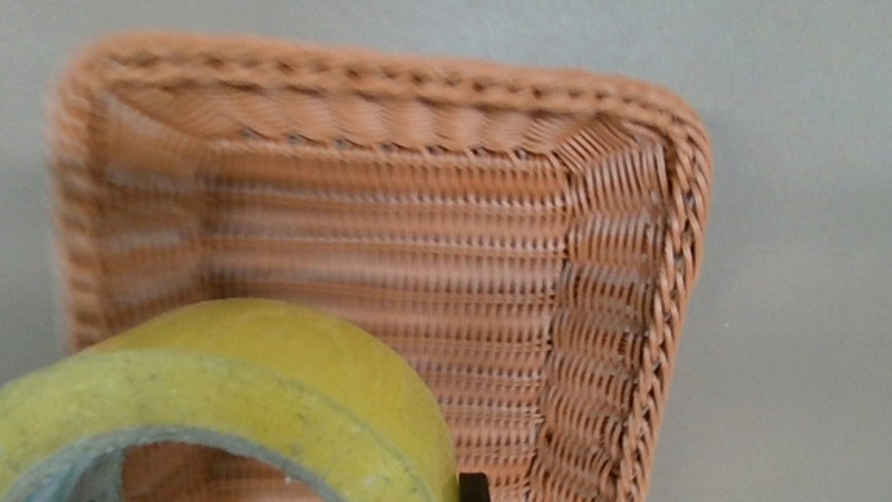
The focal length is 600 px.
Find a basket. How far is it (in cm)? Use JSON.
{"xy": [500, 218], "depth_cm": 28.5}
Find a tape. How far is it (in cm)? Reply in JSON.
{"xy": [269, 380], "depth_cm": 10.6}
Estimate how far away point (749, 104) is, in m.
0.29
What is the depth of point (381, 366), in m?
0.14
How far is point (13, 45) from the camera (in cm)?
24.8
